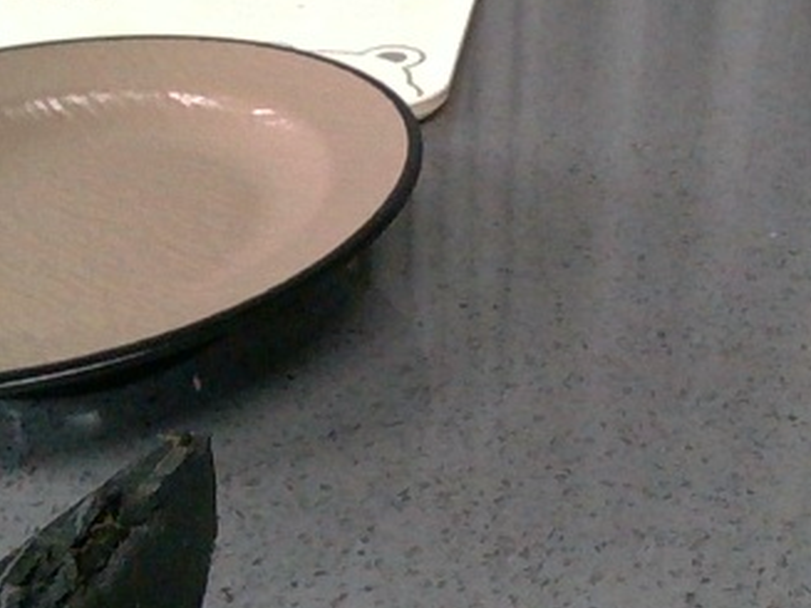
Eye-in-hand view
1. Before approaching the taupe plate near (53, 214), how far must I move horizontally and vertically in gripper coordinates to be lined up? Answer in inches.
6.5 inches left, then 3.6 inches down
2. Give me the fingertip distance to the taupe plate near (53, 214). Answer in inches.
~11.4 inches
